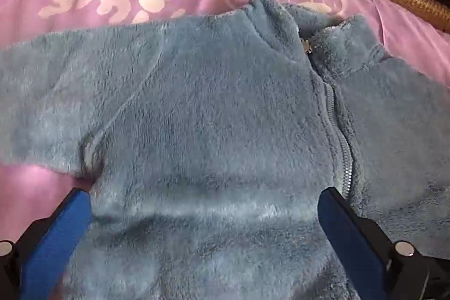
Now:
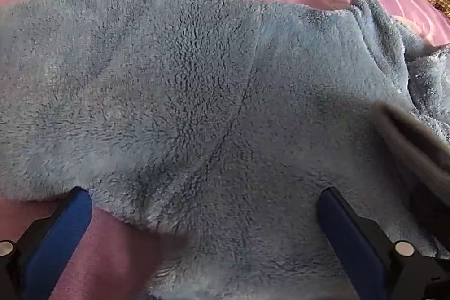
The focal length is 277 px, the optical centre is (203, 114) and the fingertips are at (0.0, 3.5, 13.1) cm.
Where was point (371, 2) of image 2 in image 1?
out of view
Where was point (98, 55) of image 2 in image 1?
[52, 75]
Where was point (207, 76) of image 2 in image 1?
[119, 77]
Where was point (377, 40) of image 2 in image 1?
[269, 26]
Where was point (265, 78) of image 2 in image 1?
[165, 73]
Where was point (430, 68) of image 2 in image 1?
[327, 37]
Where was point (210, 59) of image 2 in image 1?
[123, 66]
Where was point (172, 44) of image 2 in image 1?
[97, 62]
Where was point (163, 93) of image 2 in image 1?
[90, 91]
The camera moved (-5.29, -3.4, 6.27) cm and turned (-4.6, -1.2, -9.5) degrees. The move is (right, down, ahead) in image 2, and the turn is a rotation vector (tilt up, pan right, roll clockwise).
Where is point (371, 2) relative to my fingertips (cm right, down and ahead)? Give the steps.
Same point in image 1: out of view, so can't triangulate
Depth: about 18.8 cm
Right of the camera: about 14.2 cm
Down from the camera: about -9.5 cm
From the fingertips = (right, down, depth) - fingertips = (14.2, -9.5, 18.8) - (0.0, 3.5, 13.1) = (14.2, -13.0, 5.7) cm
Between the fingers? no
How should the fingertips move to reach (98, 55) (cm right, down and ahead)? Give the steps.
Same point in image 1: (52, 75)
Lens distortion: too large to triangulate
Depth: about 12.2 cm
Right of the camera: about -5.0 cm
Down from the camera: about -2.8 cm
From the fingertips = (right, down, depth) - fingertips = (-5.0, -2.8, 12.2) - (0.0, 3.5, 13.1) = (-5.0, -6.3, -0.9) cm
Between the fingers? no
